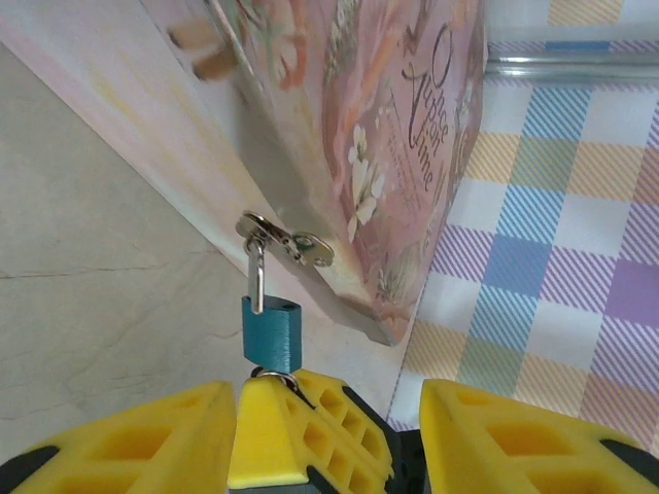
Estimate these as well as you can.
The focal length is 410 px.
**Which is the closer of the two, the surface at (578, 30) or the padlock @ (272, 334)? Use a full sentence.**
When the surface at (578, 30) and the padlock @ (272, 334) are compared by distance to the camera, the closer is the padlock @ (272, 334).

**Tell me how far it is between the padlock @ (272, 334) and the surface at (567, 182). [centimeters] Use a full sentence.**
The estimated distance from the surface at (567, 182) to the padlock @ (272, 334) is 66 centimeters.

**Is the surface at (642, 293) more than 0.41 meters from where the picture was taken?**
yes

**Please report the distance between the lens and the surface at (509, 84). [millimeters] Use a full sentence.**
From the viewpoint of this photo, the surface at (509, 84) is 710 millimeters away.

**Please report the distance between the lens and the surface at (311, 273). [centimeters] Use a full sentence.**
From where the picture was taken, the surface at (311, 273) is about 17 centimeters away.

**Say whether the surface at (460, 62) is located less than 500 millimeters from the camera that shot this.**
yes

